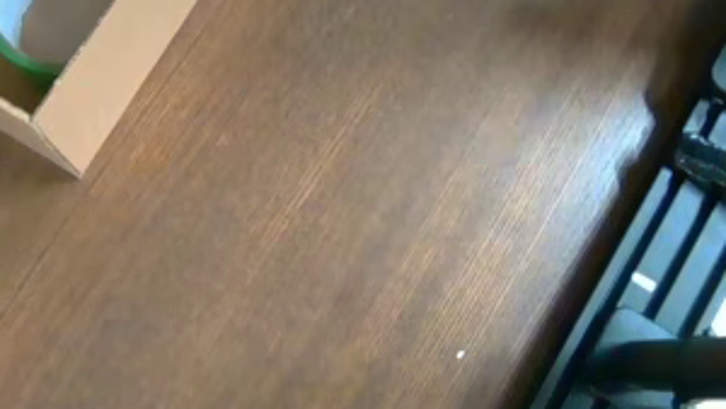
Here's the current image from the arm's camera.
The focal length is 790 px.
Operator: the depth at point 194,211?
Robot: The camera's distance to point 194,211 comes out to 16.9in.
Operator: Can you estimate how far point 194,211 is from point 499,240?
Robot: The distance separating point 499,240 and point 194,211 is roughly 6.7in.
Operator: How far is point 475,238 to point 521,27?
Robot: The segment joining point 475,238 and point 521,27 has a length of 5.0in.
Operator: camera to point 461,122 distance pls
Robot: From the lens, point 461,122 is about 18.1in away.
